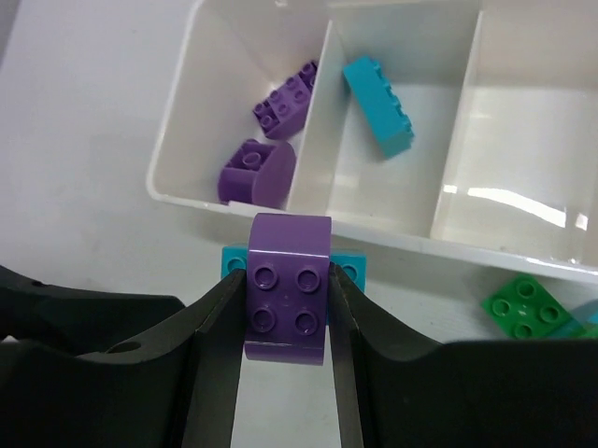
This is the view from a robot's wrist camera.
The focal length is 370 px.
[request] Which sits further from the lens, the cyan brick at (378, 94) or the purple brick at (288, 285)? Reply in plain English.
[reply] The cyan brick is the farther one.
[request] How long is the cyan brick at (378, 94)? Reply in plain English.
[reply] Best guess, 7.0 centimeters.
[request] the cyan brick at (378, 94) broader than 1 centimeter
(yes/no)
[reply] yes
